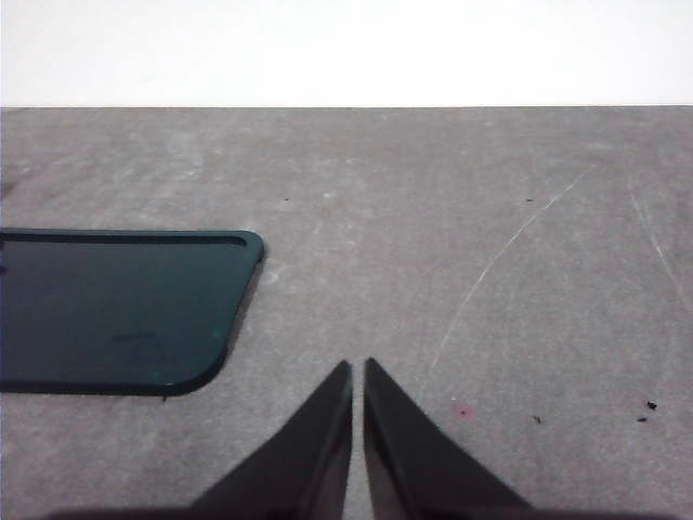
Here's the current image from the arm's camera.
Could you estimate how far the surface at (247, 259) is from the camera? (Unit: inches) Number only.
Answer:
14.1
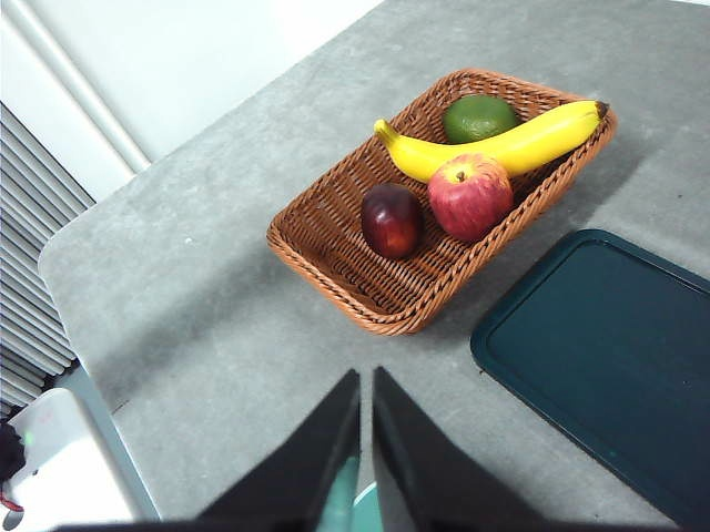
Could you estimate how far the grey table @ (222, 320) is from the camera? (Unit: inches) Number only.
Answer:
19.6
